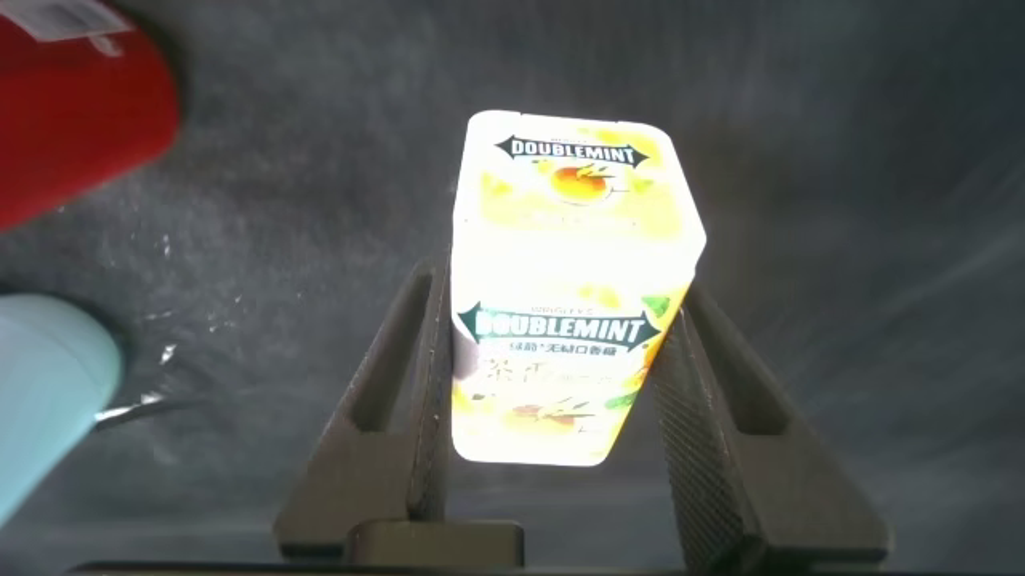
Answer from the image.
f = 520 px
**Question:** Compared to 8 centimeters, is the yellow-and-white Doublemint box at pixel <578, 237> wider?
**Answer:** no

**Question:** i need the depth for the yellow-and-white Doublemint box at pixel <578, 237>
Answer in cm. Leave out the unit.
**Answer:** 8.4

